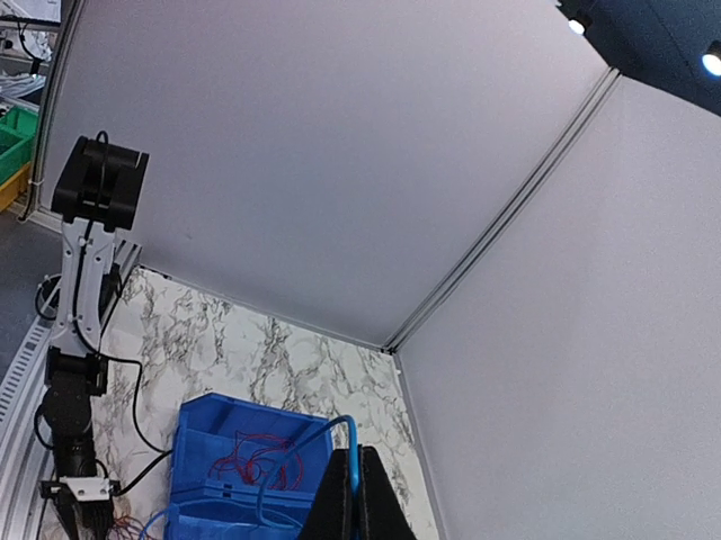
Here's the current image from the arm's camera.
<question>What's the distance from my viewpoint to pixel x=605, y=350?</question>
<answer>roughly 558 mm</answer>
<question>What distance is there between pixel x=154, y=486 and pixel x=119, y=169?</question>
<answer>roughly 447 mm</answer>
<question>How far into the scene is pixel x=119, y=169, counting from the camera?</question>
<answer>roughly 356 mm</answer>
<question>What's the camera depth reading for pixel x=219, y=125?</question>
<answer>roughly 690 mm</answer>
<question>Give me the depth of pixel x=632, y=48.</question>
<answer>roughly 3227 mm</answer>
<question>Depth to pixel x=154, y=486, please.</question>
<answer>roughly 464 mm</answer>
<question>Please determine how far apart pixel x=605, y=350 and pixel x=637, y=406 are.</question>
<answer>roughly 119 mm</answer>
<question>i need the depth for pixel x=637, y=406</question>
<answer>roughly 467 mm</answer>
